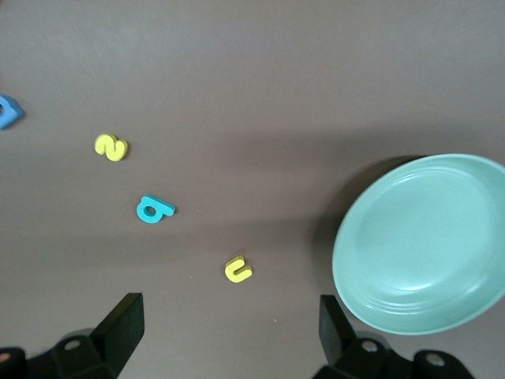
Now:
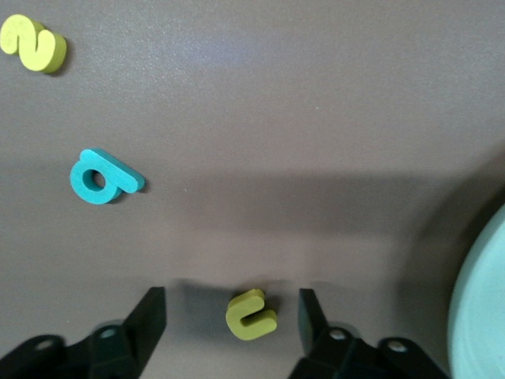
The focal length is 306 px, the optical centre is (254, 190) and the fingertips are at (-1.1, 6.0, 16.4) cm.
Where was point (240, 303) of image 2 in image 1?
[232, 263]
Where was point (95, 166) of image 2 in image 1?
[149, 204]
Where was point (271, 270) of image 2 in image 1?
[247, 245]
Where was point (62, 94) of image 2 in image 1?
[128, 169]
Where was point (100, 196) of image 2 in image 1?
[153, 219]
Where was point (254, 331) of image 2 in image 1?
[240, 277]
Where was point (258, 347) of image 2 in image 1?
[243, 286]
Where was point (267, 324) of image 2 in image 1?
[246, 273]
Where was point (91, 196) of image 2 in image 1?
[149, 219]
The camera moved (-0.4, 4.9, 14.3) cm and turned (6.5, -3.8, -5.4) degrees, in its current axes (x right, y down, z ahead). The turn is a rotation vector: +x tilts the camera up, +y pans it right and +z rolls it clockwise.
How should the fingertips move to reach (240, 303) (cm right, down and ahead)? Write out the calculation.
Match in image 1: (232, 263)
Lens distortion: small
Without the rotation = (232, 263) rotated by (-6.5, 3.8, 5.4) degrees = (243, 299)
Disparity in y = 299 − 303 = -4 px, too small to triangulate
Depth by eye ≈ 15.8 cm
Right of the camera = (x − centre x) × depth ÷ focal length = (240 − 254) × 15.8 ÷ 306 = -0.7 cm
Down from the camera = (y − centre y) × depth ÷ focal length = (303 − 190) × 15.8 ÷ 306 = 5.8 cm
Offset = (right, down, depth) − fingertips = (-0.7, 5.8, 15.8) − (-1.1, 6.0, 16.4) = (0.4, -0.2, -0.6) cm
Between the fingers? yes
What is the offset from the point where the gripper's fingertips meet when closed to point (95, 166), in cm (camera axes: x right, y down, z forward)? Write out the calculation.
Match in image 1: (149, 204)
Lens distortion: small
Without the rotation = (149, 204) rotated by (-6.5, 3.8, 5.4) degrees = (168, 229)
Disparity in x = 168 − 95 = 73 px
Pixels from centre = 168 − 254 = -86 px
Depth = (focal length × move right − pixels from centre × move ahead) ÷ disparity = (306 × (-0.4) − (-86) × 14.3) ÷ 73 = (-122.4 − (-1229.8)) ÷ 73 = 1107.4 ÷ 73 = 15.2 cm
Right of the camera = (x − centre x) × depth ÷ focal length = (95 − 254) × 15.2 ÷ 306 = -7.9 cm
Down from the camera = (y − centre y) × depth ÷ focal length = (166 − 190) × 15.2 ÷ 306 = -1.2 cm
Offset = (right, down, depth) − fingertips = (-7.9, -1.2, 15.2) − (-1.1, 6.0, 16.4) = (-6.8, -7.2, -1.2) cm
Between the fingers? no
